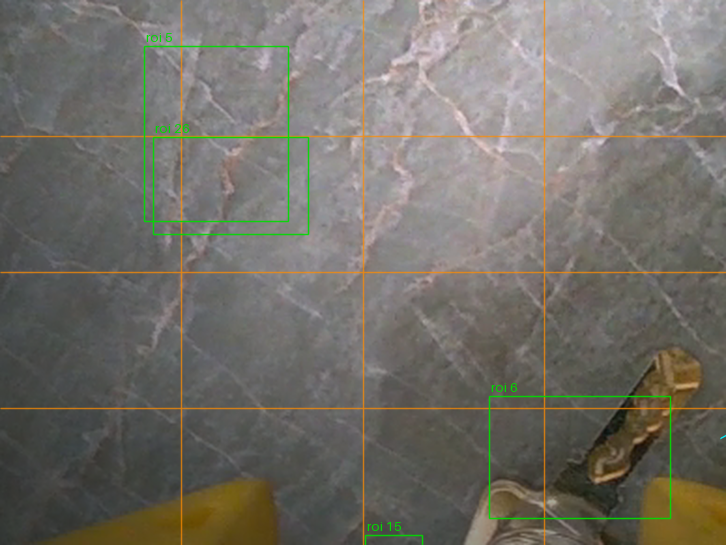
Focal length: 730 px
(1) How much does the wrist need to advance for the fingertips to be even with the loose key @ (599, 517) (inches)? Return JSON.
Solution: {"estimate_in": 0.5}
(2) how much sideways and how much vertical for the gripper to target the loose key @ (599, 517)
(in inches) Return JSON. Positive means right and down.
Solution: {"right_in": 0.8, "down_in": 0.5}
